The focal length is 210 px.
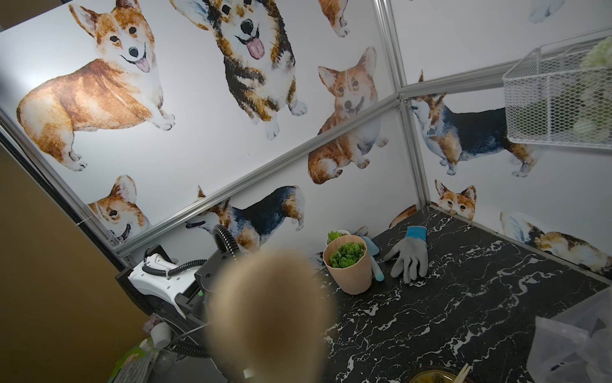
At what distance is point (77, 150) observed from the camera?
0.559 meters

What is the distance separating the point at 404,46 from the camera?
2.149 feet

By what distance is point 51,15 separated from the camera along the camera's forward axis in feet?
1.589

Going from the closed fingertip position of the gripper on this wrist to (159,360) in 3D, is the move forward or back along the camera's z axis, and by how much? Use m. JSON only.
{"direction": "back", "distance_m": 0.024}

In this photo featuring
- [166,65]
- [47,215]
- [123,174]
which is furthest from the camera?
[47,215]

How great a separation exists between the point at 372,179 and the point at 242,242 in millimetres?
524

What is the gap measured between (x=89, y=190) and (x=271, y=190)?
504mm

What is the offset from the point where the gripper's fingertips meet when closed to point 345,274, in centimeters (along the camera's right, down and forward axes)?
(13.1, 16.2, 51.5)

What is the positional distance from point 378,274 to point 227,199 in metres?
0.520

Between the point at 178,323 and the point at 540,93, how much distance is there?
2.328ft

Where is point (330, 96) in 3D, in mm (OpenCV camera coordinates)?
(107, -292, 690)

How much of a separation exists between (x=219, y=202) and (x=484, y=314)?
0.725 m

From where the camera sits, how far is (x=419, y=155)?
0.800m

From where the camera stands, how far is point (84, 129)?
55.0 centimetres

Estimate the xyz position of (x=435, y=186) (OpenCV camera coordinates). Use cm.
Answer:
(52.6, -2.6, 81.2)

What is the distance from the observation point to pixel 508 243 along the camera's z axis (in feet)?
1.908

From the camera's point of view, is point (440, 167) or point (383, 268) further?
point (440, 167)

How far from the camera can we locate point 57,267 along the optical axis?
72.7 cm

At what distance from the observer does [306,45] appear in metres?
0.633

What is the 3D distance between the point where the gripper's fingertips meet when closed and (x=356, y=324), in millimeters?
582

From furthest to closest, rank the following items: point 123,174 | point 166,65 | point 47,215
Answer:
1. point 47,215
2. point 123,174
3. point 166,65

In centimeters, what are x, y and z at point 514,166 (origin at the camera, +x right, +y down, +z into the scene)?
(54.9, -6.5, 53.8)

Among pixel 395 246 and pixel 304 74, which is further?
pixel 395 246

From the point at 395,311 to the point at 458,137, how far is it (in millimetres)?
502

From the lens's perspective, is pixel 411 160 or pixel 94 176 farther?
pixel 411 160

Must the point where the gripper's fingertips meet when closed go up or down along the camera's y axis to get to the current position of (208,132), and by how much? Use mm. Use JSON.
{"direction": "up", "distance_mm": 219}

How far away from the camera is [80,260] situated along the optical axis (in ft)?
2.414
